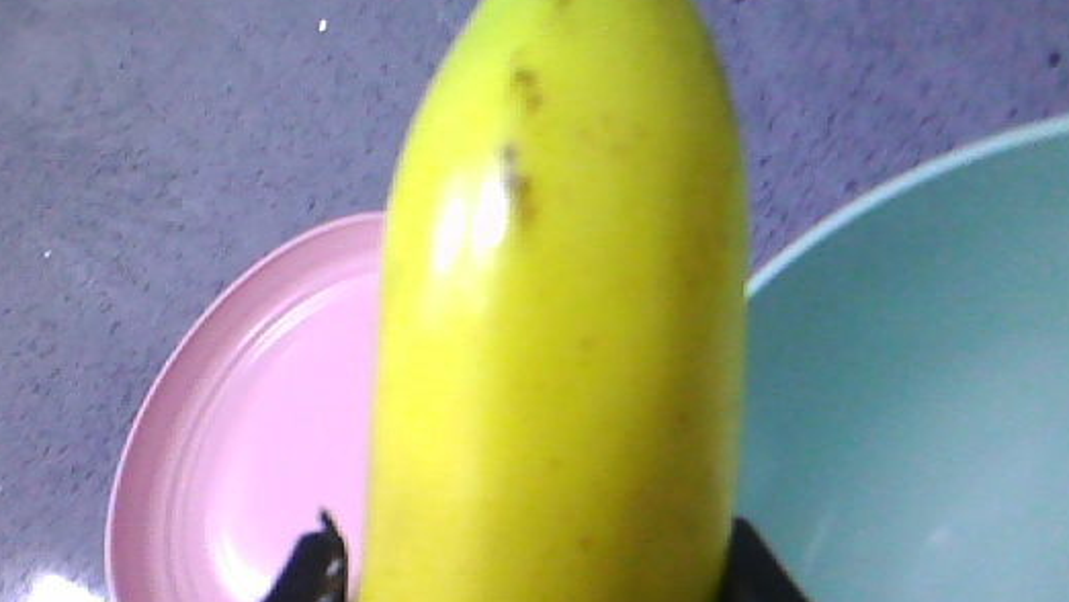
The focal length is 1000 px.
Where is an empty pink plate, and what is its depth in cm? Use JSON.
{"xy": [232, 469], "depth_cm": 44.0}
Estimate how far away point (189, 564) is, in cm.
41.6
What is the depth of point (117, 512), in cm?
42.8
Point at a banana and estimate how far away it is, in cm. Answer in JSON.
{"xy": [560, 367], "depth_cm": 8.0}
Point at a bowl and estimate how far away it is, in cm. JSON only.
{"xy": [969, 449], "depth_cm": 24.9}
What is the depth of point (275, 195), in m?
0.538
